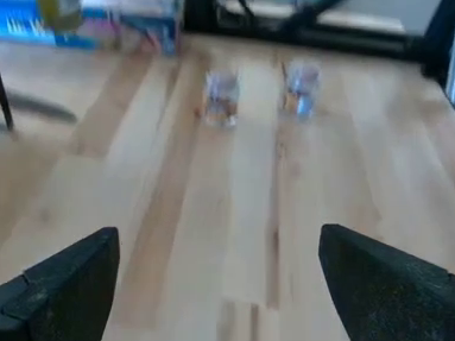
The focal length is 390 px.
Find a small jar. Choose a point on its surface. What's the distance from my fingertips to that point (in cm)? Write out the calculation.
Where the fingertips would meet: pixel (216, 244), depth ≈ 11.0 cm
Small jar: pixel (221, 84), depth ≈ 41.0 cm
Ahead = object depth − fingertip depth = 41.0 − 11.0 = 30.0 cm
Right of the fingertips ≈ 3.3 cm
Down from the fingertips ≈ -11.7 cm
Distance = √(ahead² + right² + down²) = √(30.0² + 3.3² + (-11.7)²) = 32.4 cm
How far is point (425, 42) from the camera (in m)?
0.565
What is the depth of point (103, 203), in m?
0.343
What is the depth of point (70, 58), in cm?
53.2
